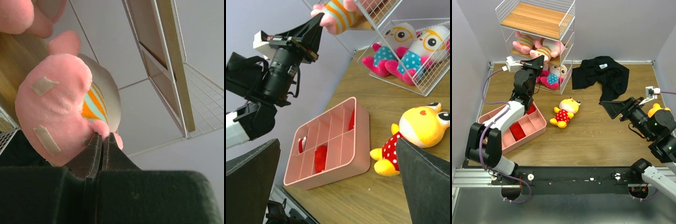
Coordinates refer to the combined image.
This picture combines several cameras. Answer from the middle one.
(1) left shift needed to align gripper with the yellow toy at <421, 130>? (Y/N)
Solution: N.
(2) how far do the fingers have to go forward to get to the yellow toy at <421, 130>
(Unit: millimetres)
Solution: 165 millimetres.
